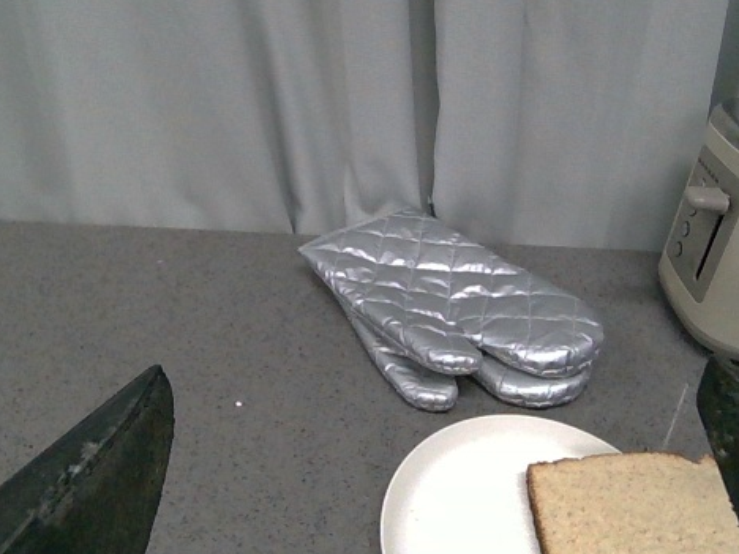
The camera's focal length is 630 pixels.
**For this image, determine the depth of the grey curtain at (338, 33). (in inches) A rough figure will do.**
around 23 inches

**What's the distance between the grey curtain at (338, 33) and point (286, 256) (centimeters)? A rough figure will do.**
around 23 centimeters

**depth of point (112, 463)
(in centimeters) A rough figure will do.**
around 8 centimeters

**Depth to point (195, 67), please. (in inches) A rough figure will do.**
around 24 inches

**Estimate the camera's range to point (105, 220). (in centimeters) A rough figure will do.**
around 72 centimeters

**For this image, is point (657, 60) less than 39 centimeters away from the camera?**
no

